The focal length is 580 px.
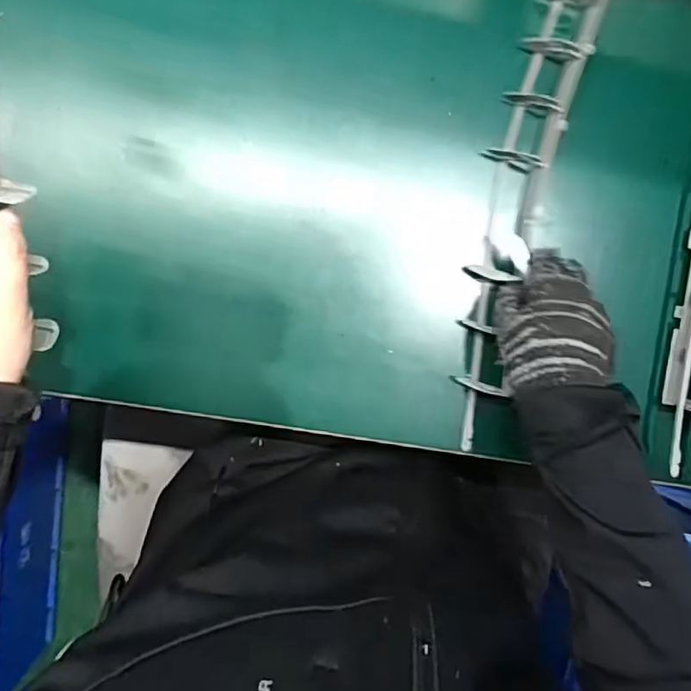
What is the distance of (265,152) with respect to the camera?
17.97 inches

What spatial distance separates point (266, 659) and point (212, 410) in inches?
10.09

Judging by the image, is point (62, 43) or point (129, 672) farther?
point (62, 43)

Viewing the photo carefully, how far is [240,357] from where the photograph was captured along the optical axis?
46.1 cm

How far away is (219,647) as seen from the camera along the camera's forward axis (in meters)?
0.227

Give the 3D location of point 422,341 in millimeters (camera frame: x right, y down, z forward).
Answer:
(63, -5, 469)

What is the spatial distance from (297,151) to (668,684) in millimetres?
418

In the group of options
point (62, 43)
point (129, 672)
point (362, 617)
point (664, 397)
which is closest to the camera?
point (129, 672)

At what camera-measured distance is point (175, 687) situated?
0.212 meters

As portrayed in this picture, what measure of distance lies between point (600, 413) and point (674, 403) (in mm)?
139

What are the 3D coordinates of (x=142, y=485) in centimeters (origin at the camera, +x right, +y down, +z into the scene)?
(-21.5, 14.6, 65.6)

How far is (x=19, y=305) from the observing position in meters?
0.330

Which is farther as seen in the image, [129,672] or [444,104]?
[444,104]

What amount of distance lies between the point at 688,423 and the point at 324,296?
0.327 metres

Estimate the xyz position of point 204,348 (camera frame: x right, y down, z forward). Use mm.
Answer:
(-108, 0, 461)

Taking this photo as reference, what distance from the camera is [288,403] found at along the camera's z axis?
46.4 cm

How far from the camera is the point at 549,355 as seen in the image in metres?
0.389

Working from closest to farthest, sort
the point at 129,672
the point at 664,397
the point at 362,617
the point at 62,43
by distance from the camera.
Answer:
the point at 129,672
the point at 362,617
the point at 62,43
the point at 664,397

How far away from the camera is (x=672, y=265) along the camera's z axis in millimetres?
471

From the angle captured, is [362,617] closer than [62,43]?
Yes

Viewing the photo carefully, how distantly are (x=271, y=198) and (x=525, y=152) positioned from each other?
0.207 m

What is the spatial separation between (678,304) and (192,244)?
404mm

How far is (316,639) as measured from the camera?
0.233m
